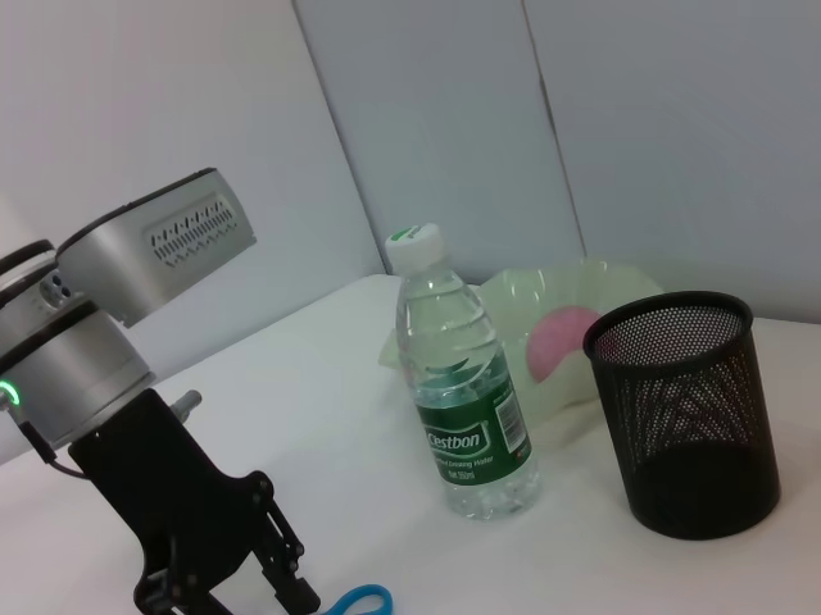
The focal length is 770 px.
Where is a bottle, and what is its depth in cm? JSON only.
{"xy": [465, 397], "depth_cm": 43.6}
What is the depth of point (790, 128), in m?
0.51
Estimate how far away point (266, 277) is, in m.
0.97
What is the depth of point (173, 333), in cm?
91.6
